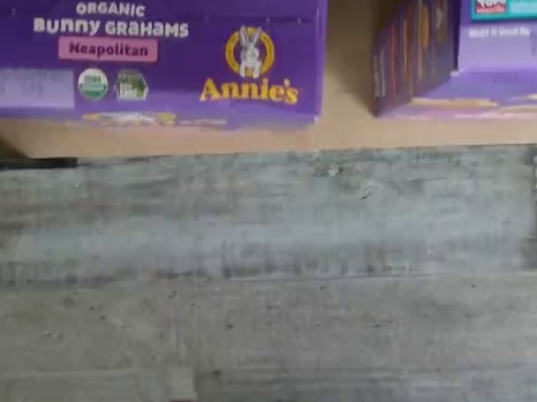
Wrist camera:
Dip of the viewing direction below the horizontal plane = 88°
